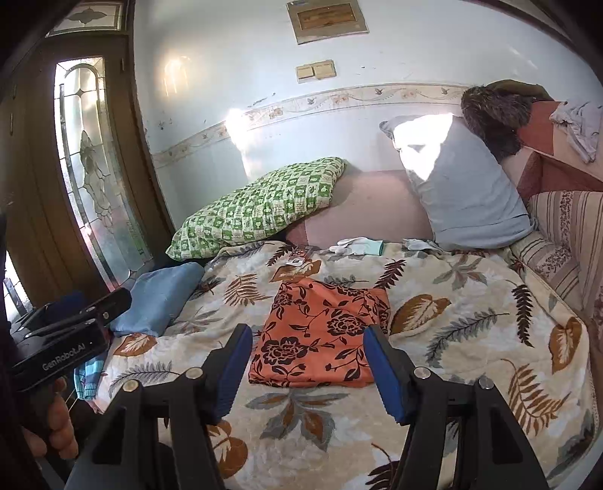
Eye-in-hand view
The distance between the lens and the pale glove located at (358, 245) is 74.8 centimeters.
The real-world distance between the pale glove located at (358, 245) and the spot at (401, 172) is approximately 39.8 centimeters.
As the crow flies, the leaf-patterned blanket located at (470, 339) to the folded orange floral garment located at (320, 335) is 30.5 centimeters.
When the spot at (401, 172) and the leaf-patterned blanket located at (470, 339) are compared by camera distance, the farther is the spot at (401, 172).
